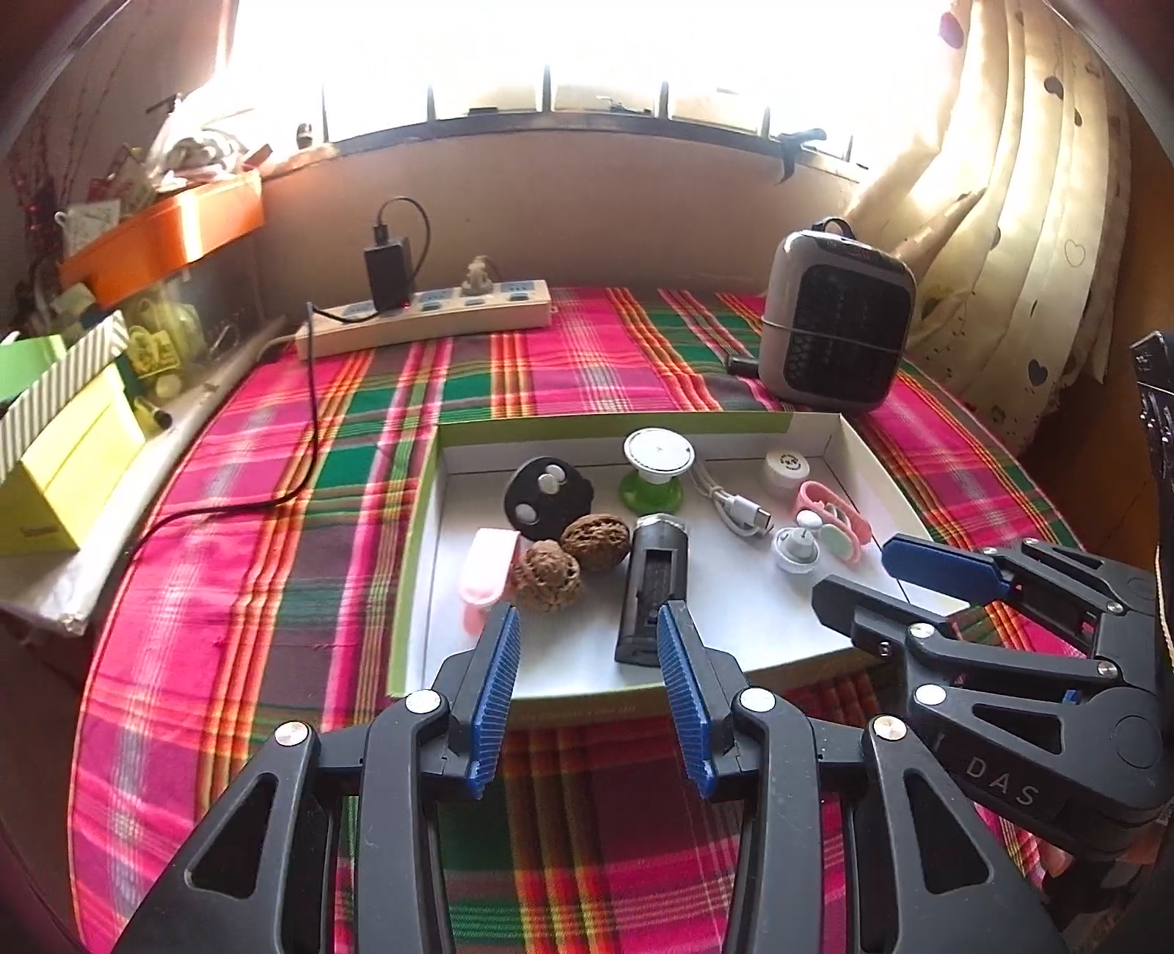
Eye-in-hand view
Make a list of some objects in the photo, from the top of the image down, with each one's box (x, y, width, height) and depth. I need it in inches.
black power adapter: [364, 196, 67, 117]; 14.0 in
white power strip: [295, 280, 256, 80]; 15.0 in
white cardboard tray: [388, 412, 574, 313]; 7.6 in
small white round object: [624, 428, 72, 56]; 8.4 in
small white round object: [763, 448, 48, 53]; 9.1 in
black round object: [504, 456, 90, 86]; 8.2 in
white USB cable: [690, 459, 83, 79]; 8.5 in
black plastic device: [614, 513, 74, 154]; 7.0 in
small white round object: [771, 526, 49, 48]; 7.7 in
small white round object: [914, 684, 33, 22]; 2.9 in
small white round object: [739, 687, 37, 26]; 3.0 in
small white round object: [405, 689, 36, 25]; 3.0 in
small white round object: [872, 715, 35, 26]; 2.5 in
small white round object: [274, 721, 36, 26]; 2.4 in

